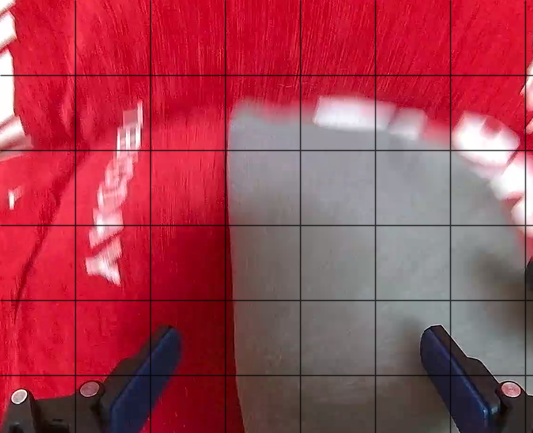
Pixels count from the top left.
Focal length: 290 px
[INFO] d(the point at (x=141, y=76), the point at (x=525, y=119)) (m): 0.495
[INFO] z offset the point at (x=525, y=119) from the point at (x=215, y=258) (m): 0.090
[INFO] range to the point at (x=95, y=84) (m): 0.251
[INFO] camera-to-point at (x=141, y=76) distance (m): 0.253
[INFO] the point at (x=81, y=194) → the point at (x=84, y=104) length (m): 0.107
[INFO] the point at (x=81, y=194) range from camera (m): 0.254
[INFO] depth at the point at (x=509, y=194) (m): 0.240
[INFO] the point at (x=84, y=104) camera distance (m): 0.268
